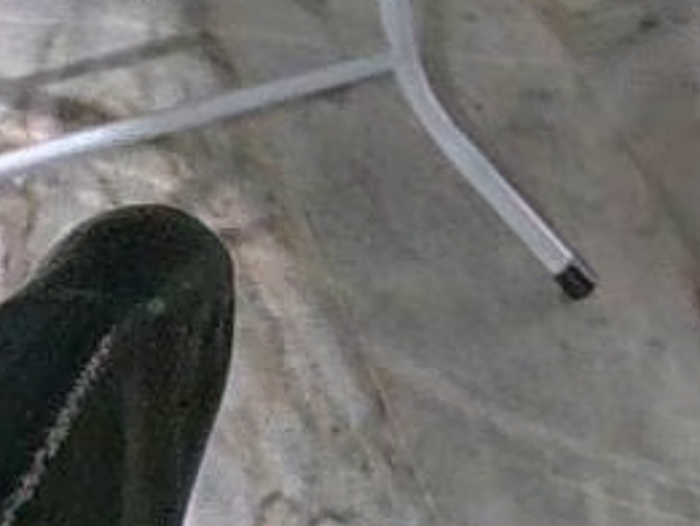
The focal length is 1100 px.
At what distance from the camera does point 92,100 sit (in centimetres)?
97.2

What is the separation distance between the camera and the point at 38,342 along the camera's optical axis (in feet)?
0.246

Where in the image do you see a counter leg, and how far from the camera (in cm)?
[411, 79], 82.2 cm

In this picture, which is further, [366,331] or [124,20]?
[124,20]

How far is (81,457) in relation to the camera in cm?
7.0

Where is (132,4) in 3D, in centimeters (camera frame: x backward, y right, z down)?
(-103.2, -19.6, -24.0)

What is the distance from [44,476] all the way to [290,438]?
742mm

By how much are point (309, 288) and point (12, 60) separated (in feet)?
1.165

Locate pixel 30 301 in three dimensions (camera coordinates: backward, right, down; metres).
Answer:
(-0.080, -0.022, 0.003)

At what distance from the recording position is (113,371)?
0.075 meters

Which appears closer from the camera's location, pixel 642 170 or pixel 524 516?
pixel 524 516

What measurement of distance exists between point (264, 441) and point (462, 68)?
1.275 ft

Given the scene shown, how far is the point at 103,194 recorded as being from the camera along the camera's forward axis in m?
0.914

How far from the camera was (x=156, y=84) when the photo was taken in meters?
0.979

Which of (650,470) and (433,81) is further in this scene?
(433,81)

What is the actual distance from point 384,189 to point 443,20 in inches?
7.96

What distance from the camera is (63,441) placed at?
0.068m

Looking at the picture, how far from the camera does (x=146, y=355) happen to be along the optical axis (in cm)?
8.0
